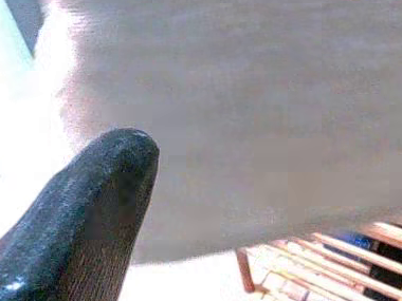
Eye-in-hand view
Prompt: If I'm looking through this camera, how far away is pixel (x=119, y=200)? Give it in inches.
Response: 3.3 in

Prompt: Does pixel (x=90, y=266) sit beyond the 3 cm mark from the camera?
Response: yes

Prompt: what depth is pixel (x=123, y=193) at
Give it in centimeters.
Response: 8.6 cm

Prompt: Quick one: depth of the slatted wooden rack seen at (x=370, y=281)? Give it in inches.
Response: 27.0 in

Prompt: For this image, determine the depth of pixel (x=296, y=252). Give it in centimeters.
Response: 76.5 cm

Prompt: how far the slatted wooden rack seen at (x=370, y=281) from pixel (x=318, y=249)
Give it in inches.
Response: 3.8 in

